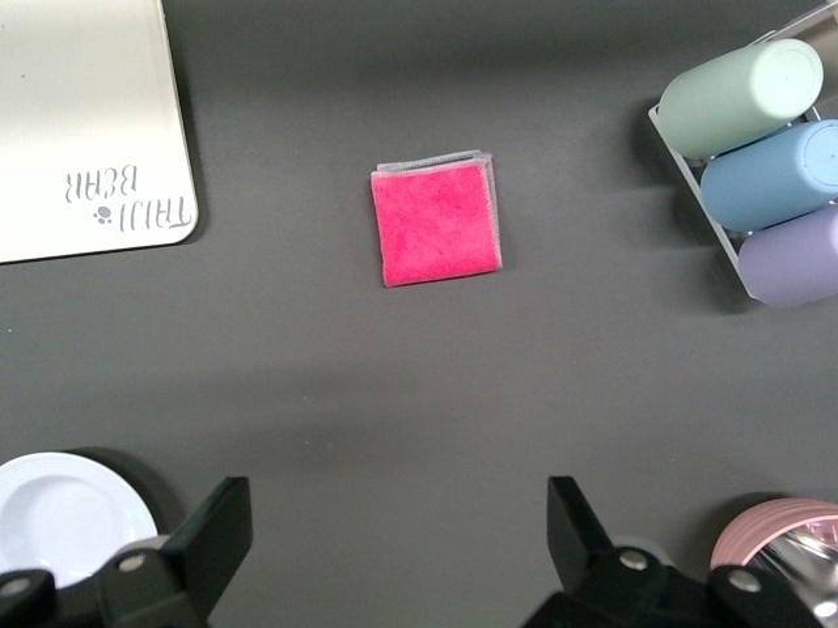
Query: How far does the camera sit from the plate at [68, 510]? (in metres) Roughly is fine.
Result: ~0.59 m
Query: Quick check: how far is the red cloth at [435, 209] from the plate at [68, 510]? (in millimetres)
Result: ~553 mm
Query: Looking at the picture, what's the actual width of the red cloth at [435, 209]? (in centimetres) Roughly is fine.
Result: ~12 cm
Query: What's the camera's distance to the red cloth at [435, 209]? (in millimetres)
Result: ~509 mm
